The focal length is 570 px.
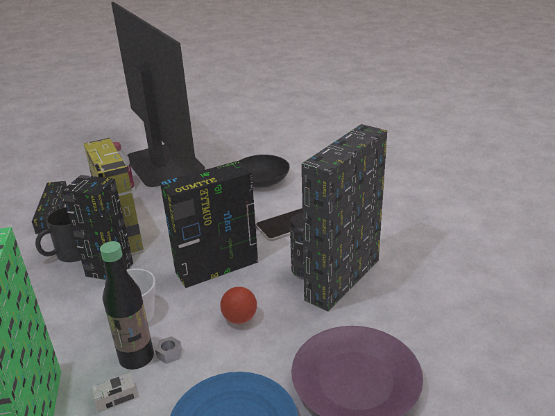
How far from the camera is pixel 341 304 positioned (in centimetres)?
106.8

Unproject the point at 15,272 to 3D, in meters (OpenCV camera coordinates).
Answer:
(-0.365, 0.089, 0.791)

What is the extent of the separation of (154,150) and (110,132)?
0.35 m

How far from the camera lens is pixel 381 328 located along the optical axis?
3.313ft

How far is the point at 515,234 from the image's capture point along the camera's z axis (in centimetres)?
123.8

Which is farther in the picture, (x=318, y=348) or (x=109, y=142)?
(x=109, y=142)

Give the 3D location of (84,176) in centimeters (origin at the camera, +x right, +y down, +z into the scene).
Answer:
(-37.5, -6.2, 110.6)

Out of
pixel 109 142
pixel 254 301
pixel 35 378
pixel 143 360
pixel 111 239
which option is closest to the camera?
pixel 35 378

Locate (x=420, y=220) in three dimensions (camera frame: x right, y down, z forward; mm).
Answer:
(328, 29, 1297)

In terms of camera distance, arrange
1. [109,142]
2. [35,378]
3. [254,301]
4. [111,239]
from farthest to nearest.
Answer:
[109,142] → [111,239] → [254,301] → [35,378]

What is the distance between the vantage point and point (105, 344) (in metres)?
1.00

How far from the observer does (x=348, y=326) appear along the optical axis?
0.99 meters

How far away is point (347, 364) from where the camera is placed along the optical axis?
0.94 m

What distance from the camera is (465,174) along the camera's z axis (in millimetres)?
1473

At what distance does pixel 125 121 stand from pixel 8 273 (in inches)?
46.15

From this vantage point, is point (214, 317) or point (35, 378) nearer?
point (35, 378)

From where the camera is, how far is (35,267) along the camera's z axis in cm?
120.3

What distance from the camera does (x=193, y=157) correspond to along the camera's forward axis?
1330 mm

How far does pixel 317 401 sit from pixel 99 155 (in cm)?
66.4

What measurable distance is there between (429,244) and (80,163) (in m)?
0.99

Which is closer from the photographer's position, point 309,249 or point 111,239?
point 309,249

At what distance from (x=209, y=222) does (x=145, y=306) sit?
0.639 feet

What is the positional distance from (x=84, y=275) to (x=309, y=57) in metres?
1.52
